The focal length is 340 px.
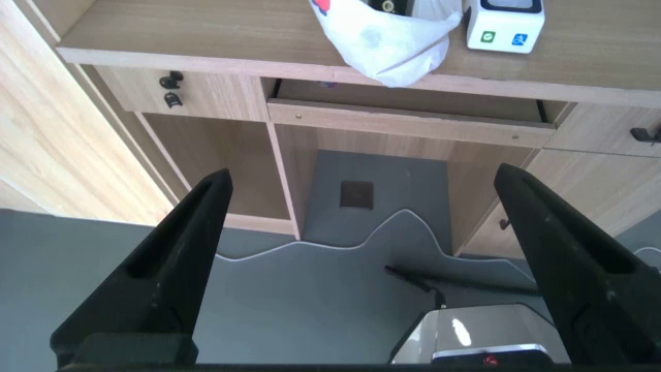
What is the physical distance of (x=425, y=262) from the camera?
111.7 centimetres

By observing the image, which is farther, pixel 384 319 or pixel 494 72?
pixel 384 319

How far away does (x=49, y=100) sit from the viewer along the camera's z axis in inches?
26.13

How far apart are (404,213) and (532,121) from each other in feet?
2.15

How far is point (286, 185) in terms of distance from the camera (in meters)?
0.88

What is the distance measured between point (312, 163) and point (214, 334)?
62.7 cm

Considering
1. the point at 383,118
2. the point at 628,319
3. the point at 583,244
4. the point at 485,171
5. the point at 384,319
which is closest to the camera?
the point at 628,319

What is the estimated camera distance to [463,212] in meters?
1.05

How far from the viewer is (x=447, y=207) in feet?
4.01

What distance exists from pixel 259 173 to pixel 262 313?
0.45 metres

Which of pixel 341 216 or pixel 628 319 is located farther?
pixel 341 216

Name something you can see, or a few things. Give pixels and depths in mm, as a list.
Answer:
- counter (186,42): 552 mm

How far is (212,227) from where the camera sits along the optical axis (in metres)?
0.11

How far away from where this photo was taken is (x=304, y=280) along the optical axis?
1.09 meters

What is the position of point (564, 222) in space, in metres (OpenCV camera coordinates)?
(0.068, 0.009, 0.098)

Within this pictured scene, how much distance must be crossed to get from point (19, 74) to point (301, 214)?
2.448 ft

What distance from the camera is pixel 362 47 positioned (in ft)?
1.50

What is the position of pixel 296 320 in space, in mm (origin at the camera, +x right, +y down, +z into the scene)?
(-96, 388, 1026)
